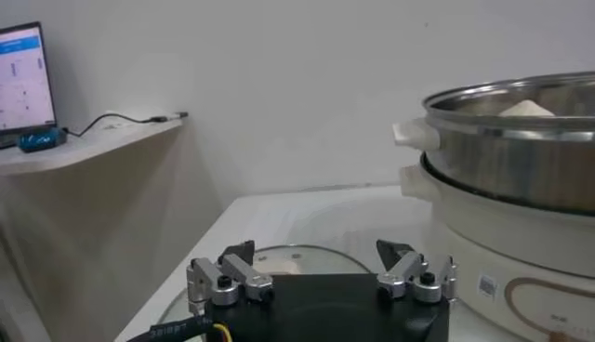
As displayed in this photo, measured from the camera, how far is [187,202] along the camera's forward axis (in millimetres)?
809

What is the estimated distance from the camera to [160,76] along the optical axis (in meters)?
0.714

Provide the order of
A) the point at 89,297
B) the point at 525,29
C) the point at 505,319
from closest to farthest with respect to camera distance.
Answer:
the point at 505,319, the point at 525,29, the point at 89,297

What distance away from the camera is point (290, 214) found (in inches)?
24.86

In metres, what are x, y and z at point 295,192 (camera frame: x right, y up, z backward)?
(-0.013, -0.045, -0.736)

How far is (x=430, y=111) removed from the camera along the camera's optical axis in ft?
1.049

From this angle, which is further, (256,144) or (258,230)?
(256,144)

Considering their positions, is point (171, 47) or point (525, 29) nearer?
point (525, 29)

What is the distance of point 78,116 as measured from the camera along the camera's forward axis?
783 mm

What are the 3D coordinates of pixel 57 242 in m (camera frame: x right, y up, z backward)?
(-0.748, -0.209, -0.929)

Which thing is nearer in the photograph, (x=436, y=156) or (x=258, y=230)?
(x=436, y=156)

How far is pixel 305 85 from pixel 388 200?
30.1 cm

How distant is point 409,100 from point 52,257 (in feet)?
3.736

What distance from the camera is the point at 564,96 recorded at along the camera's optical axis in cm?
40.4

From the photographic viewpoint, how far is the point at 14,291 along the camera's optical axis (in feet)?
3.035

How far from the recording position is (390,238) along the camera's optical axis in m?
0.498

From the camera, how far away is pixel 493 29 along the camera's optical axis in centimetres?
57.3

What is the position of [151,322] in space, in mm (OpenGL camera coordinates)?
(-195, -193, -394)

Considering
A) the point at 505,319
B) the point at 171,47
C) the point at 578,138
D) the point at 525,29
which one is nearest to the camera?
the point at 578,138

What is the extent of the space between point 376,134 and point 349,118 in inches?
2.72

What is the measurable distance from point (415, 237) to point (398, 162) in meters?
0.238

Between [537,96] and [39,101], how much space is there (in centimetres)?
99.7

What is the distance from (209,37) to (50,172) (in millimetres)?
613
